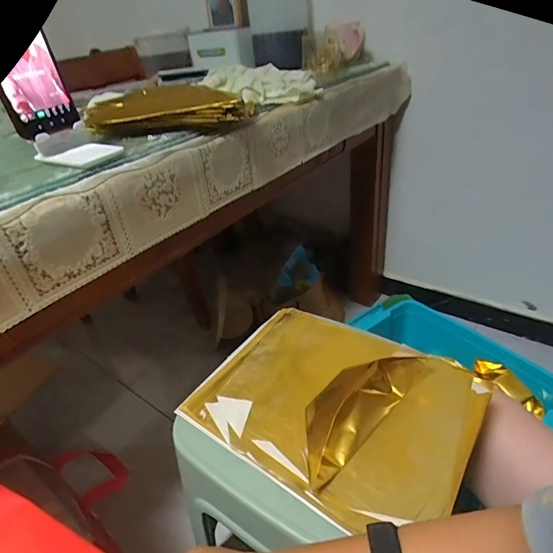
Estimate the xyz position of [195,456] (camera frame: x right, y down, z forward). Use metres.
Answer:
(-0.094, 0.207, 0.434)

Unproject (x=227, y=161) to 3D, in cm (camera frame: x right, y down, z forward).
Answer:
(-7.4, -17.4, 57.1)

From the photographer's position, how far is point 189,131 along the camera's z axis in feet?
1.808

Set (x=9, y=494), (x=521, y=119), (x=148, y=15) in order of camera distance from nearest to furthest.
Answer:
(x=9, y=494) → (x=521, y=119) → (x=148, y=15)

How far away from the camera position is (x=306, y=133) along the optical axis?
28.23 inches

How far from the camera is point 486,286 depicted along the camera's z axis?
1104 millimetres

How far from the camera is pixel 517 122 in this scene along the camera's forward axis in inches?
19.13

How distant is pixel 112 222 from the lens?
0.441 metres

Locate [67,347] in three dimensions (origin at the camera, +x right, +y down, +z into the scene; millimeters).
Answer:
(-797, 269, 1438)

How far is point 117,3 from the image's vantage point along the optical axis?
153.1cm

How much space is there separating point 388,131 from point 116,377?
133.9cm

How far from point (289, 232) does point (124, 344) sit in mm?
812

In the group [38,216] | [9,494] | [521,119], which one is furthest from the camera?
[521,119]

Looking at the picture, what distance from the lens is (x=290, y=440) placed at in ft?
1.431

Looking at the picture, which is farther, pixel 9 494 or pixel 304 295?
pixel 304 295

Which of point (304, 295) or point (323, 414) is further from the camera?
point (304, 295)

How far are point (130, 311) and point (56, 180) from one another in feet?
3.887

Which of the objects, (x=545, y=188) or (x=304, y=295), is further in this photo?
(x=304, y=295)

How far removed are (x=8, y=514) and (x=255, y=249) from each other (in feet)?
4.167

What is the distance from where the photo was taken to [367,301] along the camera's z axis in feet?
4.713

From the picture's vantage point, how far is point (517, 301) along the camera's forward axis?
3.670ft

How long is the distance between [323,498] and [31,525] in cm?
30.0

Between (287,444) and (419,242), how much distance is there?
0.782 meters
